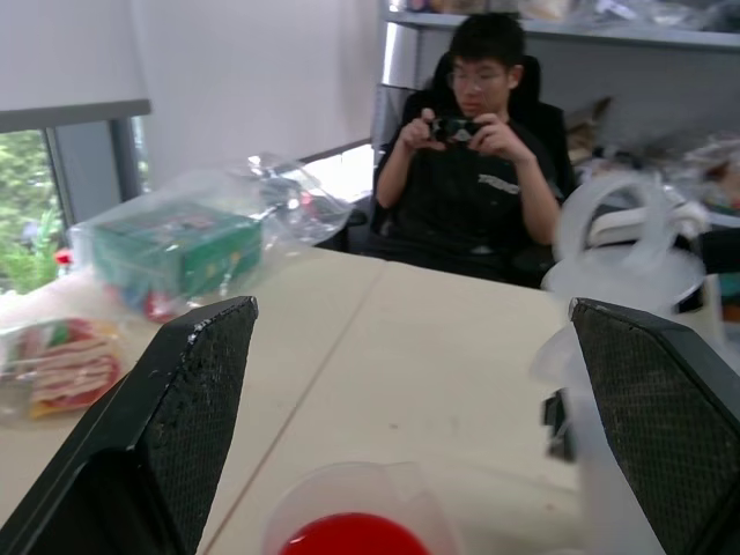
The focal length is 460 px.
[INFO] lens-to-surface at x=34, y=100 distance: 703 millimetres
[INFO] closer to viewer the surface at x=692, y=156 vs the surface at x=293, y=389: The surface at x=293, y=389
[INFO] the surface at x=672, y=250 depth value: 178 millimetres
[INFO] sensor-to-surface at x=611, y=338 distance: 88 millimetres
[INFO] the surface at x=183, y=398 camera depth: 66 millimetres
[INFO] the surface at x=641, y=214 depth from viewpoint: 177 millimetres
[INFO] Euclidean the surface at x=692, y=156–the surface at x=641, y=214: 1470 millimetres
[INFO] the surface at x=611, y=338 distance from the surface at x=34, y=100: 891 millimetres
